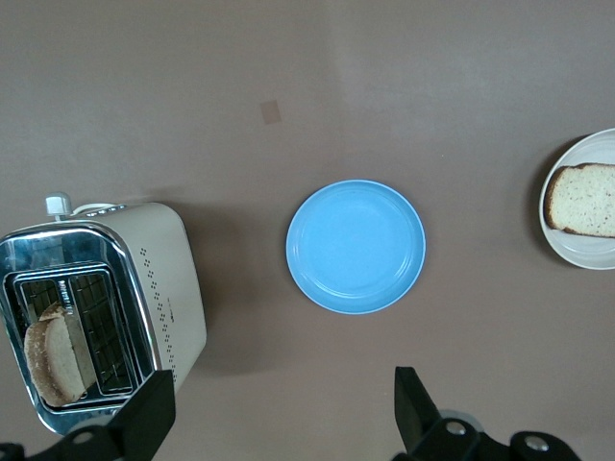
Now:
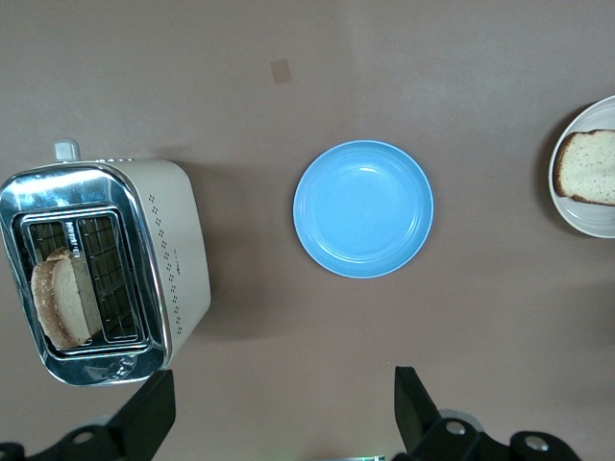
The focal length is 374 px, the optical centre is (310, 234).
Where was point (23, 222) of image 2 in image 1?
[16, 281]
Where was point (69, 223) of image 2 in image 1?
[61, 281]
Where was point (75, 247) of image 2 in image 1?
[68, 304]
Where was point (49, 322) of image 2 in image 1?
[43, 383]
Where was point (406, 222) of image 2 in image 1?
[399, 258]
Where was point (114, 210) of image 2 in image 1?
[106, 268]
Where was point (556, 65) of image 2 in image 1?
[544, 101]
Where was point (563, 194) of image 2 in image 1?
[554, 227]
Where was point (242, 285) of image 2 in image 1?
[238, 322]
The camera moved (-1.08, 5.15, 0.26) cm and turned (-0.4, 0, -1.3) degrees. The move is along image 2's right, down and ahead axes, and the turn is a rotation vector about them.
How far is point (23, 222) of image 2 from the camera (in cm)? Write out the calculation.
Match in image 1: (16, 281)
Lens distortion: small
Without the rotation = (16, 281) rotated by (0.4, 0, 1.3) degrees = (15, 272)
Shift in y = 272 - 222 = 50 px
Pixels from centre = 272 - 234 = 38 px
Depth = (focal length * move down - pixels from centre * move ahead) / shift = (374 * 5.15 - 38 * 0.26) / 50 = (1926.1 - 9.88) / 50 = 1916.22 / 50 = 38.3 cm
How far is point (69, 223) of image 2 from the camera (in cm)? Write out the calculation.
Match in image 1: (61, 281)
Lens distortion: small
Without the rotation = (61, 281) rotated by (0.4, 0, 1.3) degrees = (60, 273)
Shift in y = 273 - 223 = 50 px
Pixels from centre = 273 - 234 = 39 px
Depth = (focal length * move down - pixels from centre * move ahead) / shift = (374 * 5.15 - 39 * 0.26) / 50 = (1926.1 - 10.14) / 50 = 1915.96 / 50 = 38.3 cm
